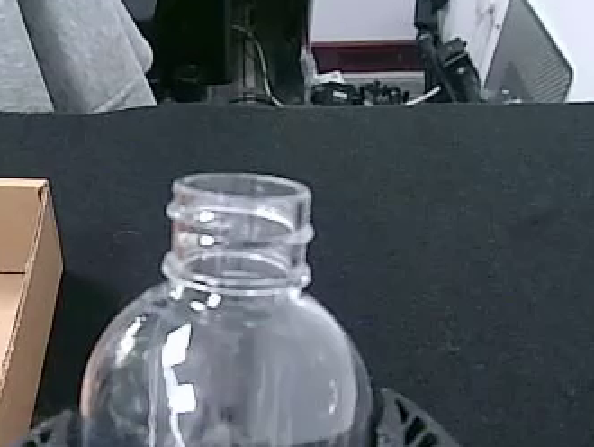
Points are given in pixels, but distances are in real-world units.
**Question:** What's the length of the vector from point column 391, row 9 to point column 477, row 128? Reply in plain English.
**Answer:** Around 49.6 inches.

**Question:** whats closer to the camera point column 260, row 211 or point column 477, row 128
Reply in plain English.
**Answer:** Point column 260, row 211 is closer to the camera.

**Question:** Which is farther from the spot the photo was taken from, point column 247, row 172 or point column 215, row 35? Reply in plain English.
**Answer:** It would be point column 215, row 35.

